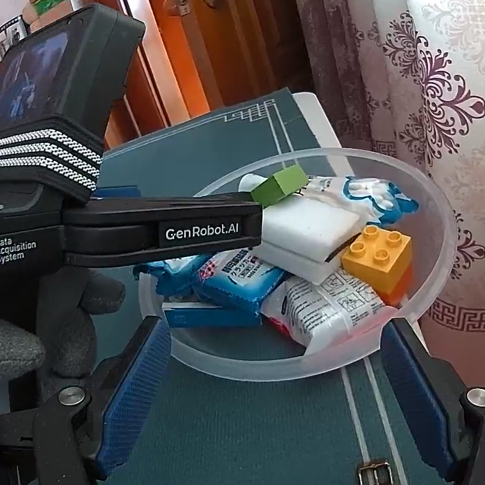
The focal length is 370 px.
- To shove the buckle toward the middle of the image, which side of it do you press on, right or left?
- Right
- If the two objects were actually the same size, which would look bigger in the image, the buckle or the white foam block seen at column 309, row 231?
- The buckle
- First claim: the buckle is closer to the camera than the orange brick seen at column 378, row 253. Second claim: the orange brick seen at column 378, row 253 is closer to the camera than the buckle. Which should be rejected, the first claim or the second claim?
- The second claim
